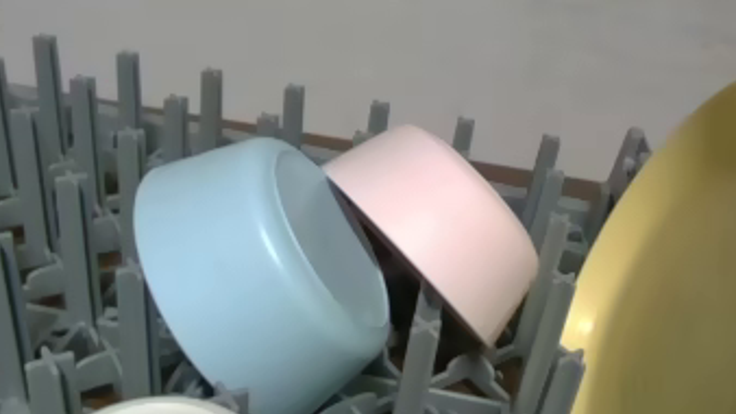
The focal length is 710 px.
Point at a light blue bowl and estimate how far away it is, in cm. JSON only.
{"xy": [264, 279], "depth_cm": 24.1}
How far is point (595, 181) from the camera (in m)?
0.625
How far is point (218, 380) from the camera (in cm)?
24.4
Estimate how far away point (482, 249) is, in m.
0.299
